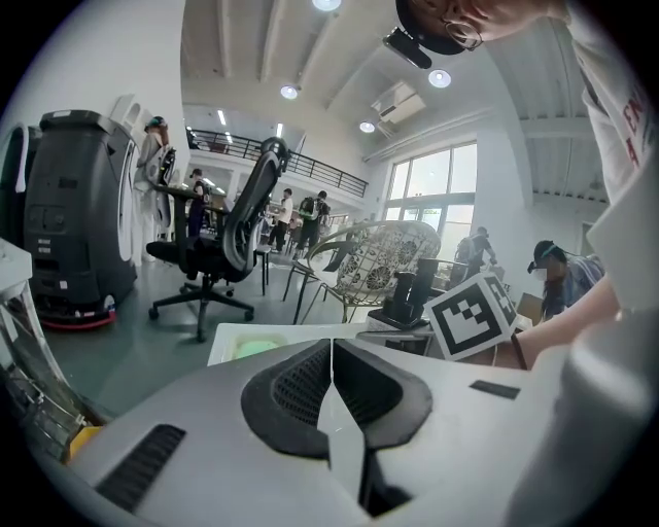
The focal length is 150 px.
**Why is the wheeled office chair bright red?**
It isn't red; it's black.

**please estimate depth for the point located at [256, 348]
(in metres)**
Approximately 0.17m.

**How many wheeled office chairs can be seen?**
There is one wheeled office chair.

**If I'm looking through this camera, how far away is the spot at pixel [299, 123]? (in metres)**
About 4.38m.

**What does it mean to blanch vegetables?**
Boil them briefly, then cool them quickly.

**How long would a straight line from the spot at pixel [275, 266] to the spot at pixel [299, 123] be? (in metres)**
It comes to 5.38m.

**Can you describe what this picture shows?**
It is a fisheye view past a gripper into a bright, high-ceilinged room with chairs, a large dark machine and several people, one of them leaning in close at the right.

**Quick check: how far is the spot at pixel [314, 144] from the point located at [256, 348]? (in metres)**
About 6.52m.

